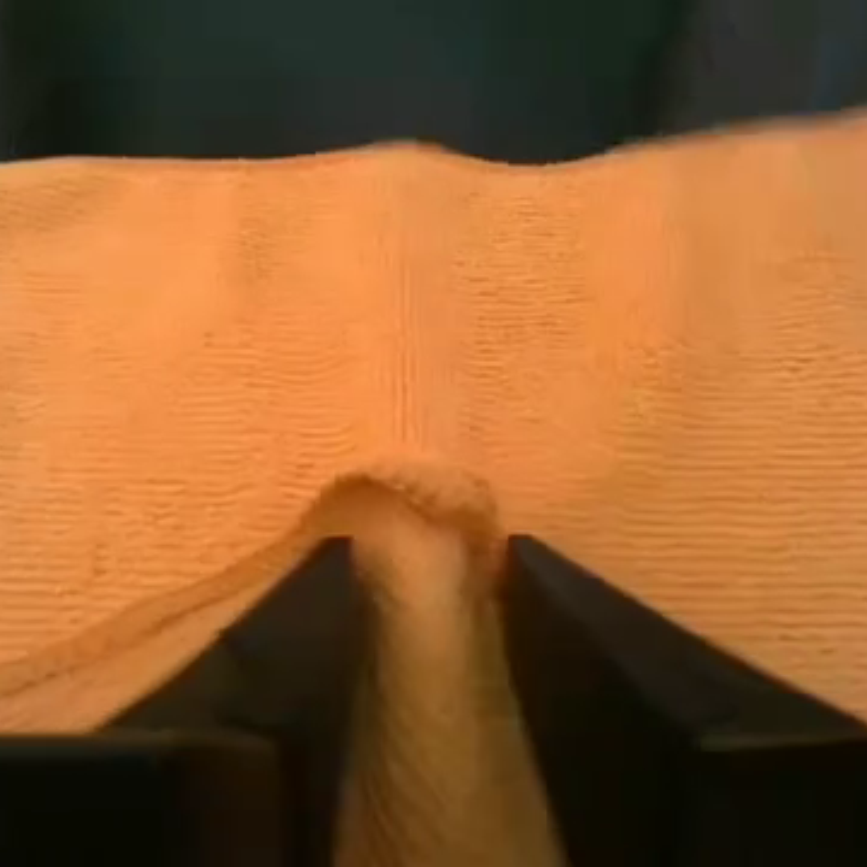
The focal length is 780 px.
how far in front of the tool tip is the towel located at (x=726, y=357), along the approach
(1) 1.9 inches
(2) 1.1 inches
2
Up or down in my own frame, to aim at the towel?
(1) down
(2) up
2
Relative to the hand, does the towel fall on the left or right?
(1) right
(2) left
1
